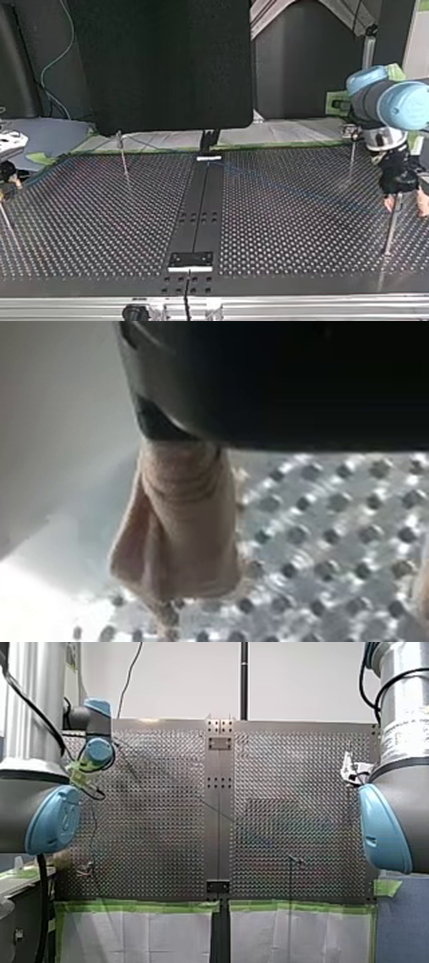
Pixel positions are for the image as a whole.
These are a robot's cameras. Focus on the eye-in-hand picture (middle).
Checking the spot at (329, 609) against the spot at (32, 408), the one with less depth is the spot at (329, 609).
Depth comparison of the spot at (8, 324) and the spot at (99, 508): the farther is the spot at (8, 324).
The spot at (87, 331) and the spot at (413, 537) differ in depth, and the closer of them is the spot at (413, 537).
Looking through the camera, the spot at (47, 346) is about 1.74 m away.
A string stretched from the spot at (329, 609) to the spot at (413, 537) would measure 0.04 m.
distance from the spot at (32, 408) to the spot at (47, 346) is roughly 0.18 m
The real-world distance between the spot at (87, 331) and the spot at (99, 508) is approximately 1.44 m.
